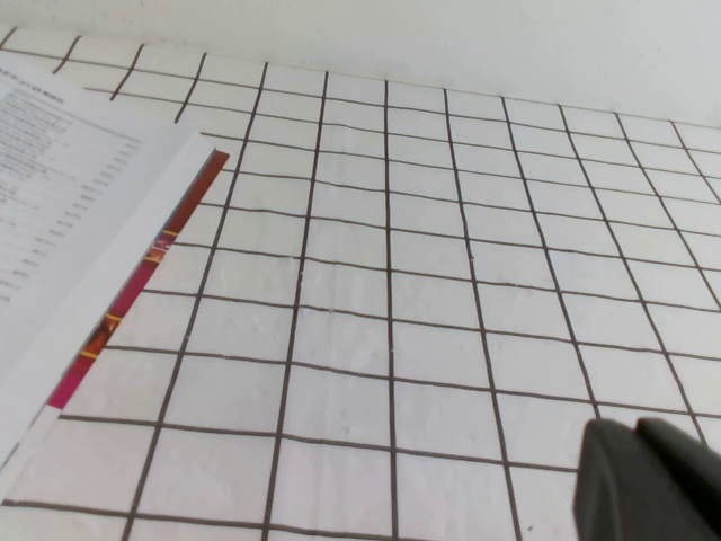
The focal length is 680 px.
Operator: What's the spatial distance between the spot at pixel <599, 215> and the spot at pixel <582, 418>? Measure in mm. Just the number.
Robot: 195
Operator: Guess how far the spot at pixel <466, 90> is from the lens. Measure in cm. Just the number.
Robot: 59.8
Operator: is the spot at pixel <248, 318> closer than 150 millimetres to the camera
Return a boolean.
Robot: false
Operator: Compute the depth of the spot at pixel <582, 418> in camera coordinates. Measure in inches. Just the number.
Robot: 13.2
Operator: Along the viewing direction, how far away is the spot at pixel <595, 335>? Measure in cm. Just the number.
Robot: 38.4
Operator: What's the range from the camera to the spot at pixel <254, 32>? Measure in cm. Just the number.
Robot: 56.1
